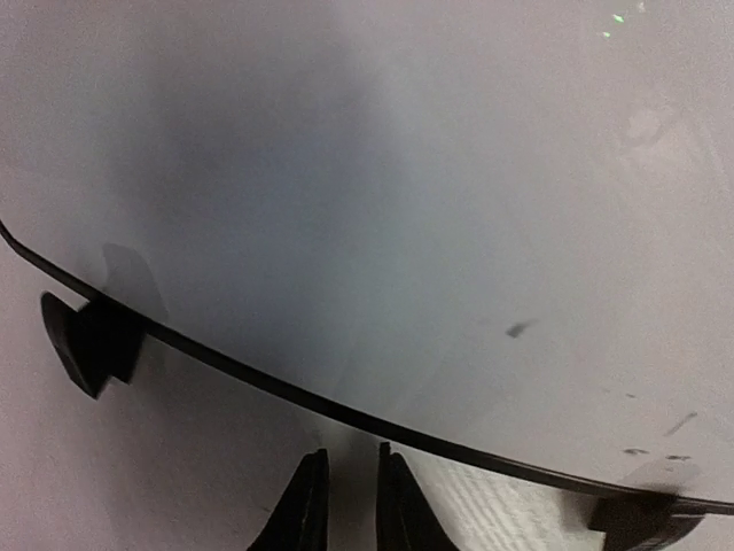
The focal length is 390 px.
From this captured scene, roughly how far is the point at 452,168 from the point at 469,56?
2.5 centimetres

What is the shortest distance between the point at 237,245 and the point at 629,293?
86mm

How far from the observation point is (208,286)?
0.094 metres

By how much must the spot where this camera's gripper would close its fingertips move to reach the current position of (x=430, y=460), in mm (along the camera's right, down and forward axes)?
(19, -1, 0)

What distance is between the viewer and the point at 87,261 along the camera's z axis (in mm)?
108

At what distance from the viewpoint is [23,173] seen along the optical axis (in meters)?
0.118

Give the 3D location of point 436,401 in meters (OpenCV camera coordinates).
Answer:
(0.017, 0.028, 0.078)

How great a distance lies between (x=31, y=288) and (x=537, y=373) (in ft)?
0.560

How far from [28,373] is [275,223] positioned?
117 millimetres

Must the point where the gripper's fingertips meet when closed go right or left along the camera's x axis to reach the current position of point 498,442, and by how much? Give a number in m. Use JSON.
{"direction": "right", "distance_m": 0.030}

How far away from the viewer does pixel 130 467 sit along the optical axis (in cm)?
9.6

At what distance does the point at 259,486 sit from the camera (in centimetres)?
9.5

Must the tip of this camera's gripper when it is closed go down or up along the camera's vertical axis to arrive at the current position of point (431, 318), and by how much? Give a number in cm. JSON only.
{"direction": "up", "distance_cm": 4.2}

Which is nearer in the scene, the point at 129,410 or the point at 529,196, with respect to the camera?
the point at 529,196

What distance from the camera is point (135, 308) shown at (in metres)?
0.103

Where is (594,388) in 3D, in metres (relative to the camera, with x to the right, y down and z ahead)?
(0.048, 0.024, 0.066)

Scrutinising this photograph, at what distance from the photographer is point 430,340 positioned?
7.7cm

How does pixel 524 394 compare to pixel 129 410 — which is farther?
pixel 129 410

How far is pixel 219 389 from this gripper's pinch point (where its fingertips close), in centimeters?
4.4

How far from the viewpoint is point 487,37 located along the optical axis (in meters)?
0.069

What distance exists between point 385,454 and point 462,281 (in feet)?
0.147

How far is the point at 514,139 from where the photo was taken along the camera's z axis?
0.069m

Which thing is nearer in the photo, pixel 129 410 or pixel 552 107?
pixel 552 107

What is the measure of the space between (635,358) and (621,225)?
27mm

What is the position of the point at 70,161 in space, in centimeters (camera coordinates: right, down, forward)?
(-10.0, -3.7, 10.7)
